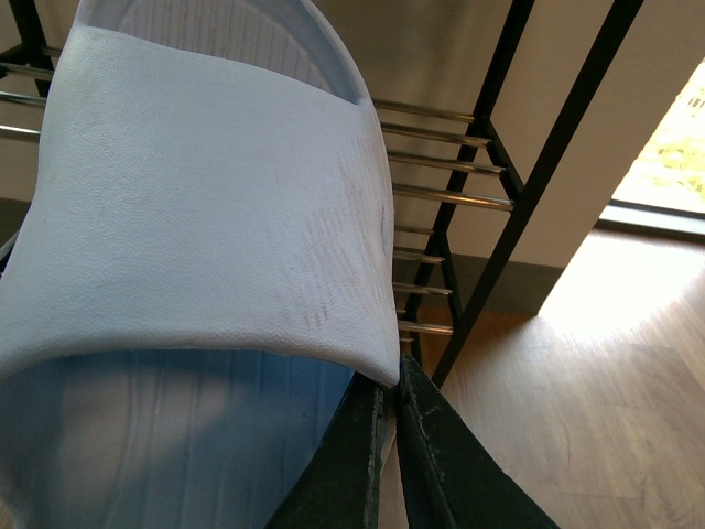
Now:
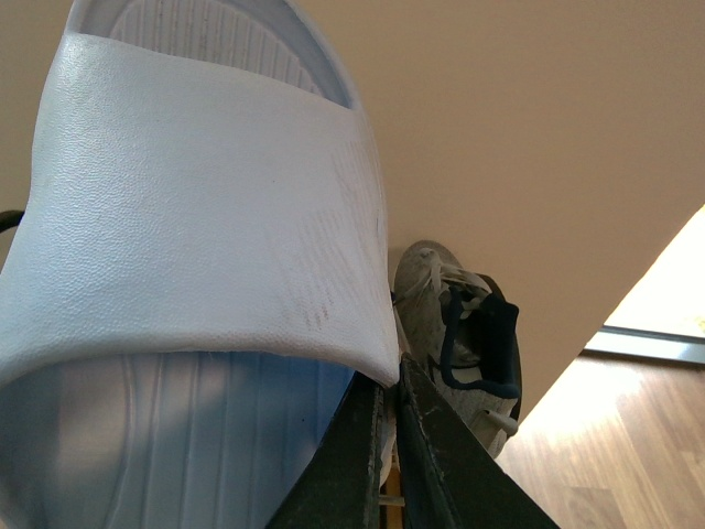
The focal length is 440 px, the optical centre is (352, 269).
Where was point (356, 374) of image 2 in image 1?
on the gripper
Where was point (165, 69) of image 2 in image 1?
moved
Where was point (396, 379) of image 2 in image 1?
on the gripper
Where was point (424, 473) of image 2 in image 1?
on the gripper
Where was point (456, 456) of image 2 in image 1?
on the gripper
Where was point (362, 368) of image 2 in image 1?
on the gripper
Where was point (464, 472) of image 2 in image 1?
on the gripper
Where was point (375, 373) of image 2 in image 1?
on the gripper
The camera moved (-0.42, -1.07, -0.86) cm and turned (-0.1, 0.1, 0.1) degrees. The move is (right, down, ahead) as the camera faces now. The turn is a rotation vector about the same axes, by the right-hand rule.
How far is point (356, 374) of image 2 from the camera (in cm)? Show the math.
Same point in image 1: it moves with the camera, so can't triangulate
Depth ≈ 8.6 cm
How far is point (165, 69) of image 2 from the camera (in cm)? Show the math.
Same point in image 1: it moved, so can't triangulate
Depth ≈ 9.4 cm
